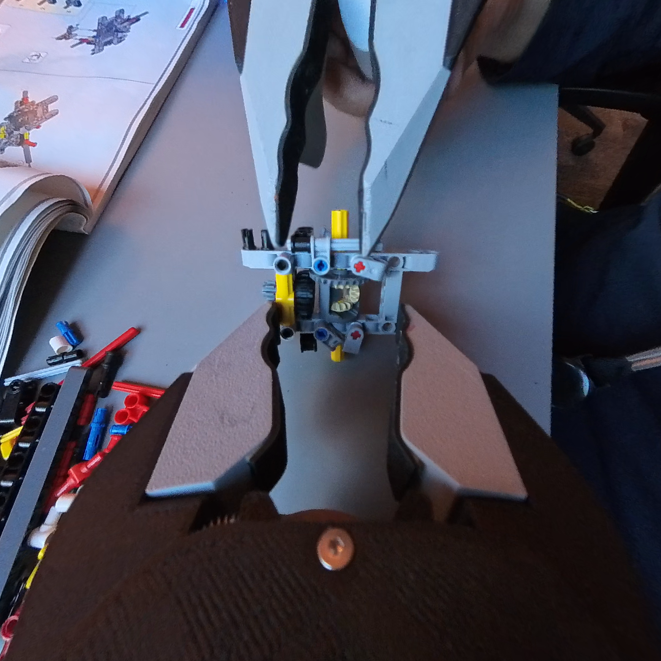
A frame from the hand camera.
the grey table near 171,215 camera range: 21 cm
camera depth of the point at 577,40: 19 cm
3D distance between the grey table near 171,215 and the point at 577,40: 28 cm
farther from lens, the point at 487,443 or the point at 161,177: The point at 161,177
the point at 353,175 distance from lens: 21 cm
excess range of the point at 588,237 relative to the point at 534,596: 17 cm
